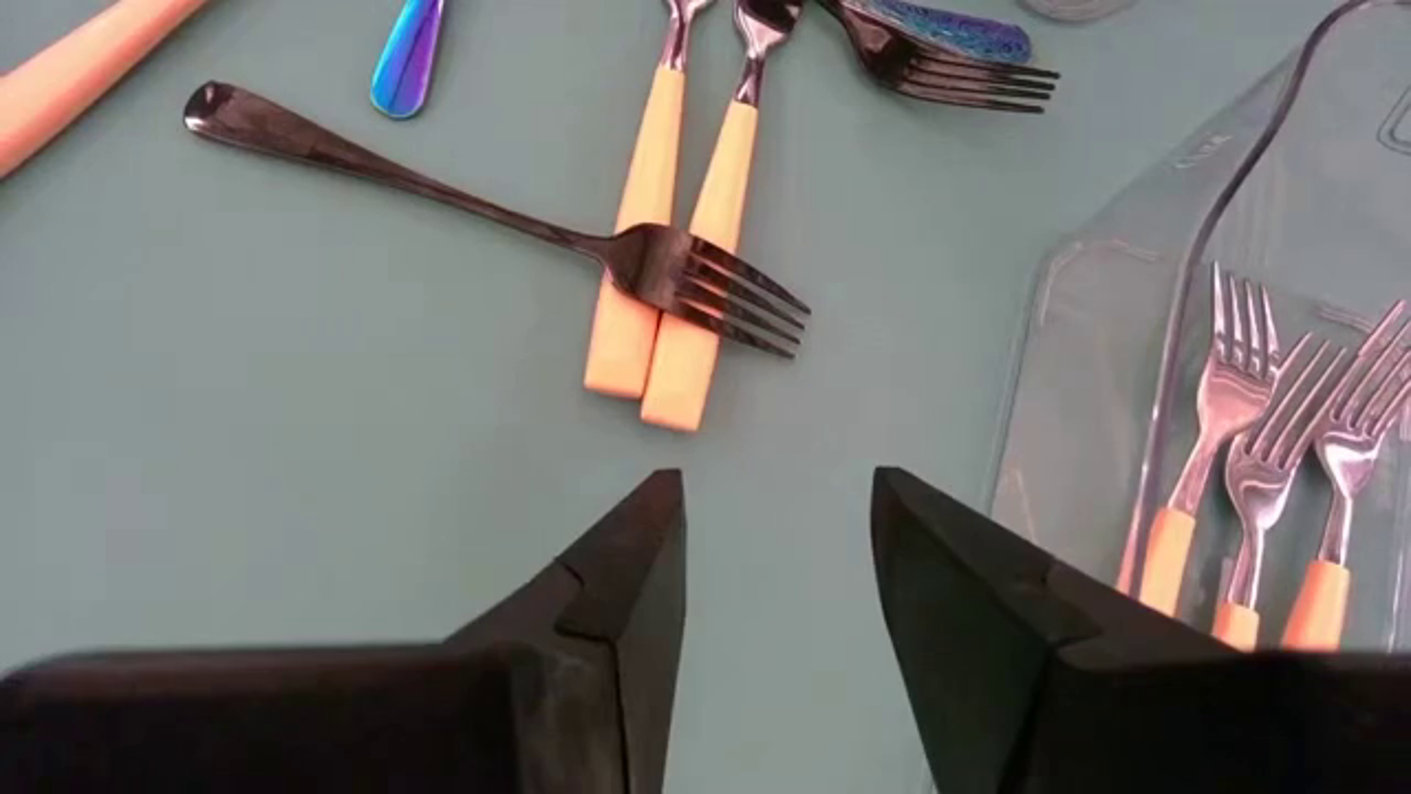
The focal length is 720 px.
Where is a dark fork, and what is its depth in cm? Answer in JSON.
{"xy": [684, 276], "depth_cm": 21.9}
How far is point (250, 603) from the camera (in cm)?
20.2
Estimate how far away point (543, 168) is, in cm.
23.3
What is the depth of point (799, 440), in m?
0.229
